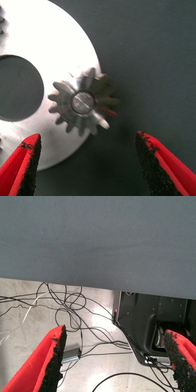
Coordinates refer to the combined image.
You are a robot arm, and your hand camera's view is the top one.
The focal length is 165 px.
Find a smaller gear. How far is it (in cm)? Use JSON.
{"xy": [83, 101], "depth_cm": 9.5}
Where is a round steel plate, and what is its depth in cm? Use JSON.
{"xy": [63, 46], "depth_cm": 11.5}
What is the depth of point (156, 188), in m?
0.072
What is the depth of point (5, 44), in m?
0.115
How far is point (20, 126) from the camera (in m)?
0.125
